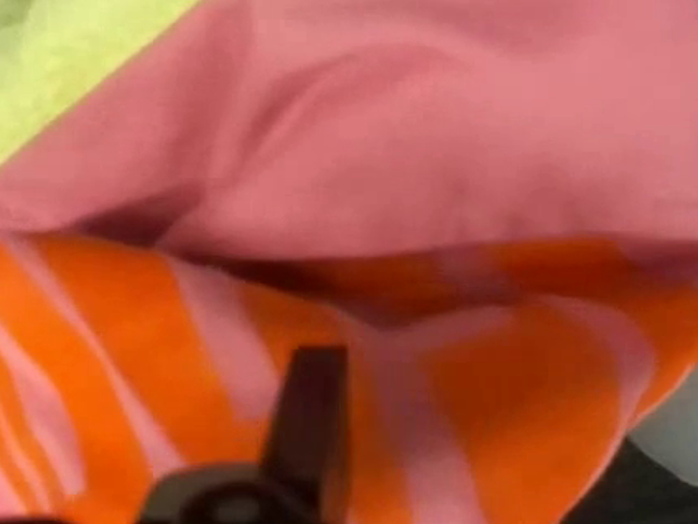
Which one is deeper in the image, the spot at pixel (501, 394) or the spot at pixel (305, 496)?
spot at pixel (501, 394)
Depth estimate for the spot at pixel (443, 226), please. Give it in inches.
8
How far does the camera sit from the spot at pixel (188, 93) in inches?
8
